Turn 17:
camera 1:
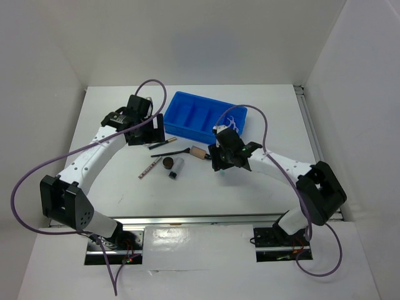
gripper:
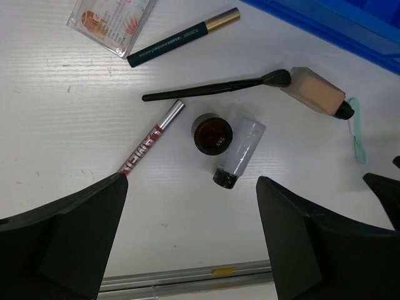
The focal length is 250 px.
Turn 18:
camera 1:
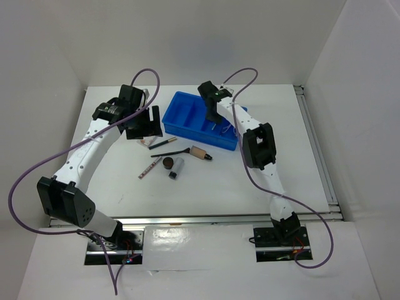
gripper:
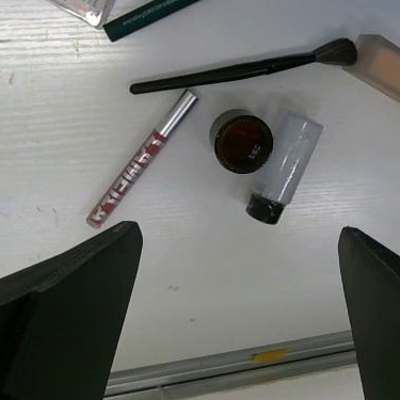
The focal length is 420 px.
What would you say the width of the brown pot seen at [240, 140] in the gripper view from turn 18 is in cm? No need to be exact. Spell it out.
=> Five centimetres.
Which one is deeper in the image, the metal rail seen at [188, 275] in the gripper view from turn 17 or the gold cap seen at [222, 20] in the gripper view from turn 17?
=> The metal rail.
